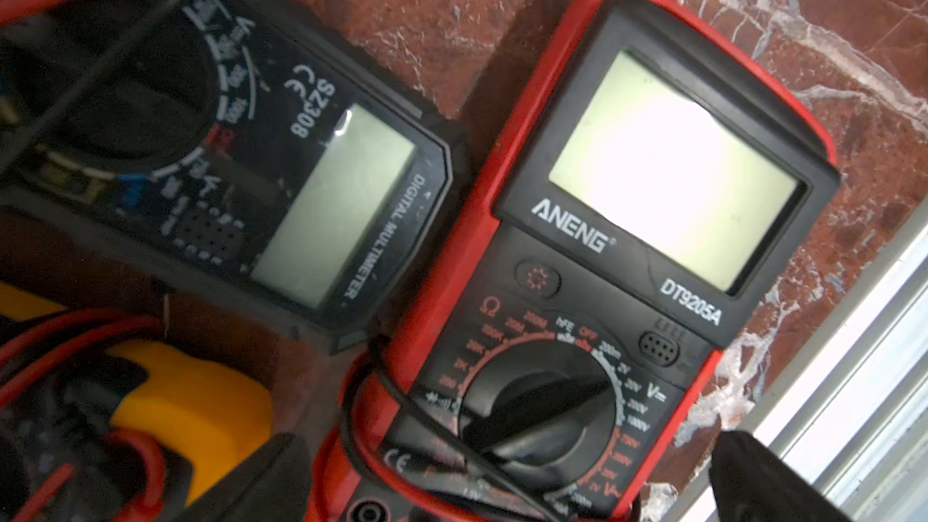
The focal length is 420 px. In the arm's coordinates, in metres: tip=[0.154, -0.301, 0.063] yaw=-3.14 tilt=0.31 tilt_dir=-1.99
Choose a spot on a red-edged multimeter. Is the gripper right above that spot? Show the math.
Red-edged multimeter: pixel (659, 179)
Where the gripper would land: (500, 403)
Error right in the image ≈ 0.042 m
Error up in the image ≈ 0.056 m
Image right, in the arm's axes = (cos(yaw), sin(yaw)) = (cos(-3.14), sin(-3.14)) = (-1.000, -0.002)
Image up, in the arm's axes = (-sin(yaw), cos(yaw)) = (0.002, -1.000)
Move = error right × image right + error up × image up = 0.042 × (-1.000, -0.002) + 0.056 × (0.002, -1.000) = (-0.042, -0.056) m
Target = tip + move = (0.154, -0.301) + (-0.042, -0.056) = (0.112, -0.357) m
Length of the move = √((-0.042)² + (-0.056)²) = 0.070 m
Lined up (within 0.02 m)? 0.070 ≥ 0.02, so no
